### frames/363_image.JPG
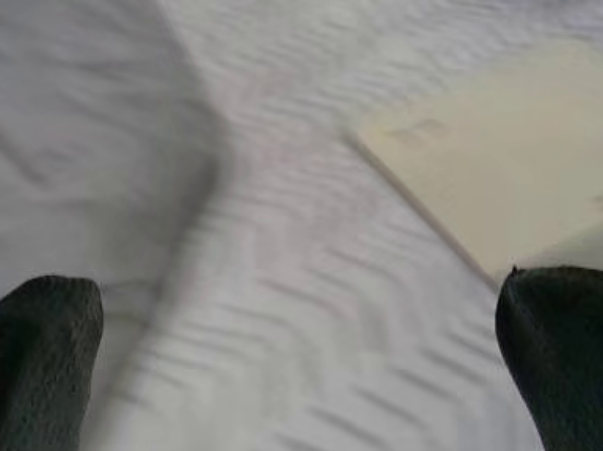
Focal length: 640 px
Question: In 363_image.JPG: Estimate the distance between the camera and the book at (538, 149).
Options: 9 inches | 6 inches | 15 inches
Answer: 15 inches

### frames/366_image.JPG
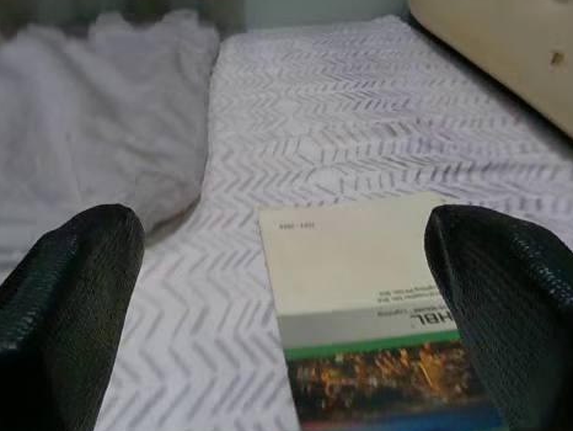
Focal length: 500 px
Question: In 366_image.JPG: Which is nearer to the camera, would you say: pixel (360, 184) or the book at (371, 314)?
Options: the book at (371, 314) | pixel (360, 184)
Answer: the book at (371, 314)

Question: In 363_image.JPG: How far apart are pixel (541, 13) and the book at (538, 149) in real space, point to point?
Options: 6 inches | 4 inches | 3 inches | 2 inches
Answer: 6 inches

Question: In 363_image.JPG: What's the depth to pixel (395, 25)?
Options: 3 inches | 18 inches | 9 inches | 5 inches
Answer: 18 inches

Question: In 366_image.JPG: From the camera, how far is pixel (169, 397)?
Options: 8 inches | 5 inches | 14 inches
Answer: 14 inches

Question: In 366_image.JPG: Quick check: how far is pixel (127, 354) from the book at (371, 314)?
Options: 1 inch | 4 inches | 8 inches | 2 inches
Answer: 8 inches

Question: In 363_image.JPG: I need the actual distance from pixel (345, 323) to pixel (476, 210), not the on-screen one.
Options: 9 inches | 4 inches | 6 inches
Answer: 4 inches

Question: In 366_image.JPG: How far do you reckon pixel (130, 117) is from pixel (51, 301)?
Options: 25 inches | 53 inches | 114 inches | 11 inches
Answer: 25 inches

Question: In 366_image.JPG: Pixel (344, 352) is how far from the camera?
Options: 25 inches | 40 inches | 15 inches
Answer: 15 inches

